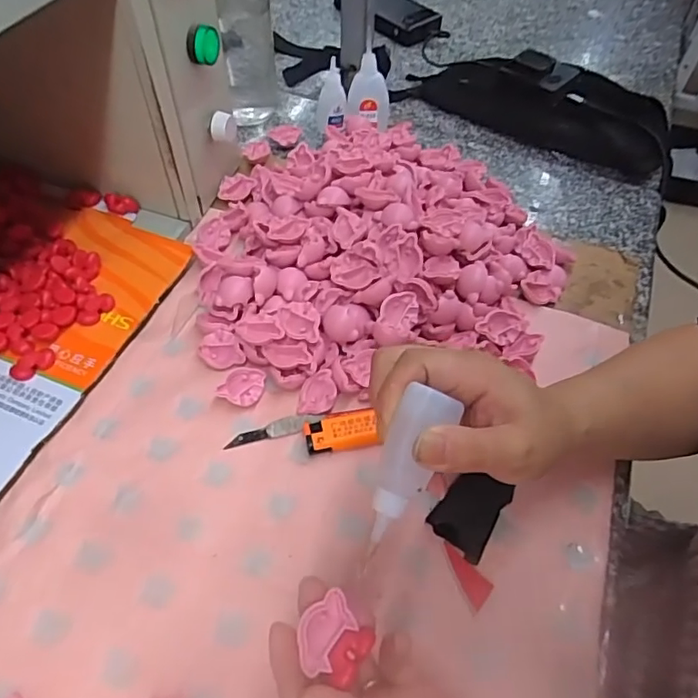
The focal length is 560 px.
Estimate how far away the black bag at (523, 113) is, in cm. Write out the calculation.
Edges: (407, 76), (659, 168)
True size ≈ 31.8 cm
Apparent size = √((659 - 407)² + (168 - 76)²) = 268 px
Depth = focal length · true size / apparent size = 560 · 31.8 / 268 = 66.4 cm
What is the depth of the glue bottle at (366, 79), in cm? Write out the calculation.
Edges: (369, 27), (359, 117)
True size ≈ 9.7 cm
Apparent size = √((369 - 359)² + (117 - 27)²) = 91 px
Depth = focal length · true size / apparent size = 560 · 9.7 / 91 = 59.7 cm
